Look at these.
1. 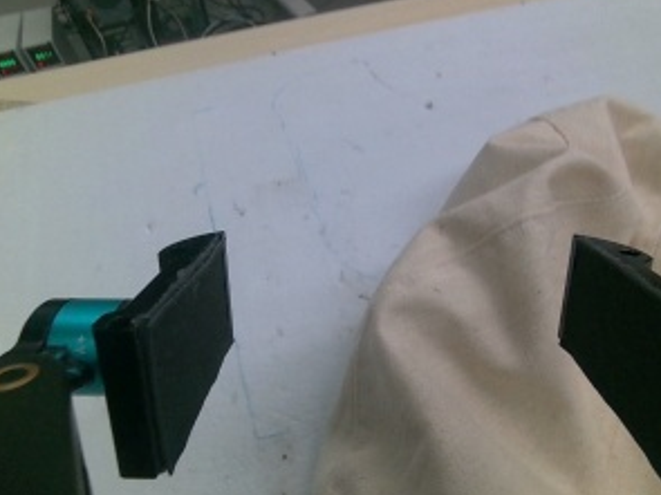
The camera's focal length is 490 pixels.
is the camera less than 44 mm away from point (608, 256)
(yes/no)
No
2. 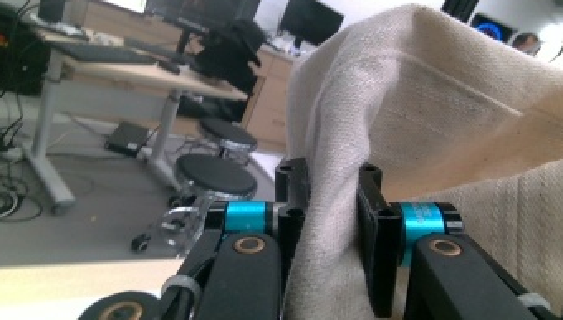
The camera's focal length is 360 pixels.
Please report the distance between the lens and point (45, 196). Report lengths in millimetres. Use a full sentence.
Measured from the camera, point (45, 196) is 1498 mm away.
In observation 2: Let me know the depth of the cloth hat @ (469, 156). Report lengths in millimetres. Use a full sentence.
The camera is separated from the cloth hat @ (469, 156) by 151 mm.
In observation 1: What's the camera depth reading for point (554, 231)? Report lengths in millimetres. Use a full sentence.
The estimated depth of point (554, 231) from the camera is 166 mm.
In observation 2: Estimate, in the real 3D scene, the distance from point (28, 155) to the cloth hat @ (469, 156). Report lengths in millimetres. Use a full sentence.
The segment joining point (28, 155) and the cloth hat @ (469, 156) has a length of 1884 mm.
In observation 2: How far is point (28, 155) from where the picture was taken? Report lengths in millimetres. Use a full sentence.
From the lens, point (28, 155) is about 1604 mm away.
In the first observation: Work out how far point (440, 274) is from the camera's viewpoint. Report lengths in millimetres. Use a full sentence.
Measured from the camera, point (440, 274) is 162 mm away.
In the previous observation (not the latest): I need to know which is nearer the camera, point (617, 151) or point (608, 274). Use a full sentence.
Comparing point (617, 151) with point (608, 274), the nearer to the camera is point (608, 274).
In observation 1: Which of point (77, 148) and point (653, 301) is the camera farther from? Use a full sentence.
Comparing point (653, 301) and point (77, 148), the more distant object is point (77, 148).
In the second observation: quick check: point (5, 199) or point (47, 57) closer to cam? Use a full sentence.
The nearer to the camera, of point (5, 199) and point (47, 57), is point (5, 199).
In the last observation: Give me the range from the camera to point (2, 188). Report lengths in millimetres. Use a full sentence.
The estimated depth of point (2, 188) from the camera is 1435 mm.
